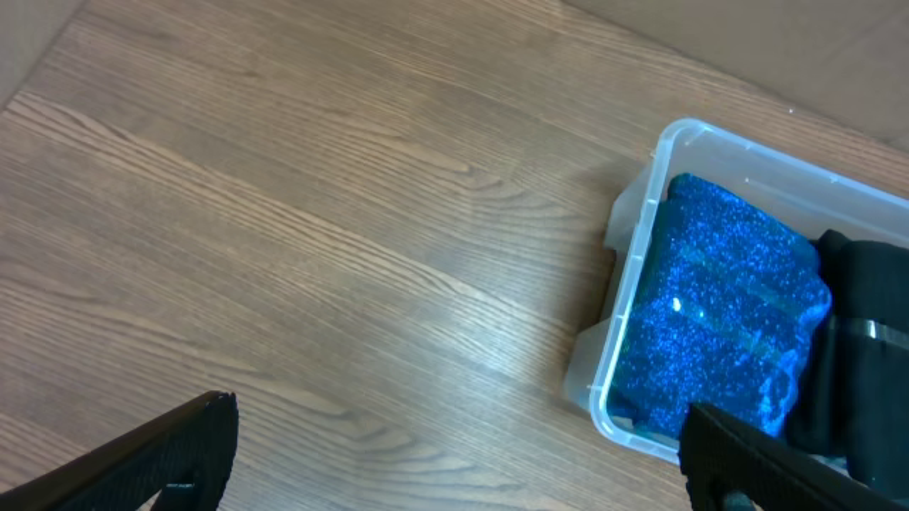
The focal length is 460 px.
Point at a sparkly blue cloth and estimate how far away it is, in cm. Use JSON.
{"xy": [730, 305], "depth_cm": 36.9}
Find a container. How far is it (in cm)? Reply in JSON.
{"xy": [815, 200], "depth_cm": 42.5}
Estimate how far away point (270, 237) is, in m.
0.474
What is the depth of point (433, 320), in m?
0.470
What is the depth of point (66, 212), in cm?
46.1
